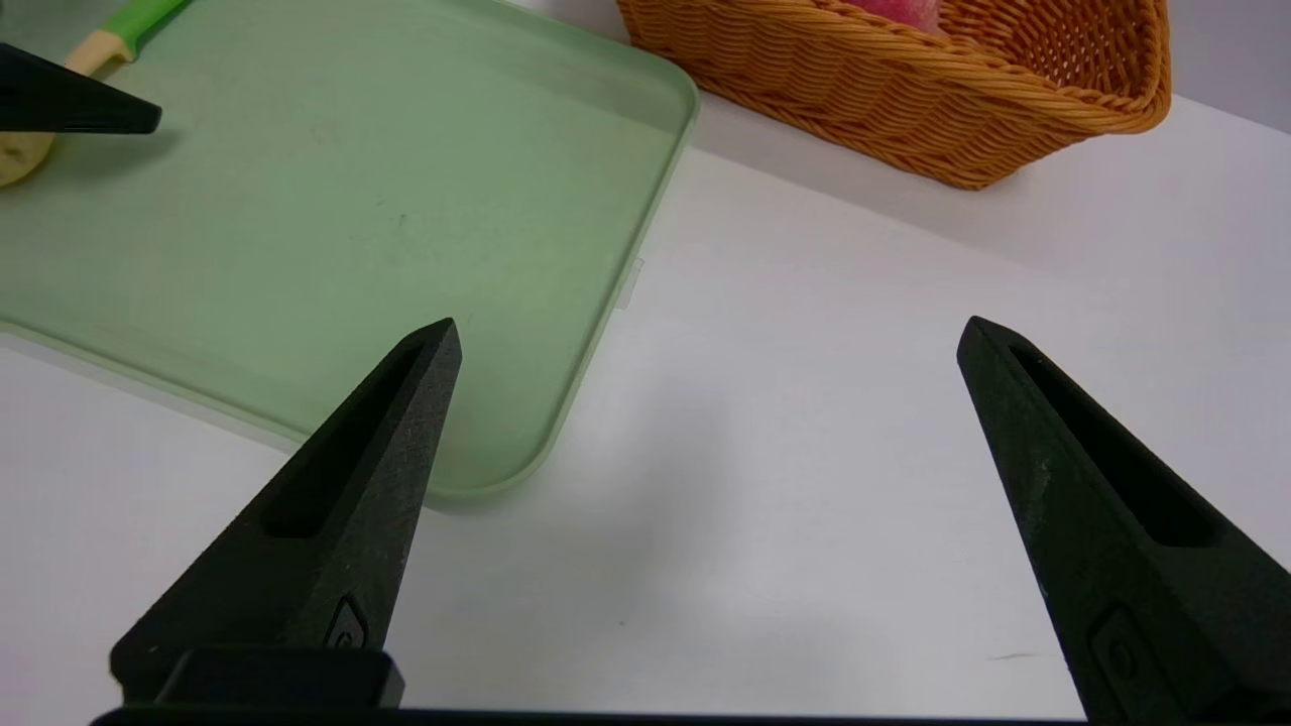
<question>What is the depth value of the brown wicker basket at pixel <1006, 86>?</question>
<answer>283 mm</answer>
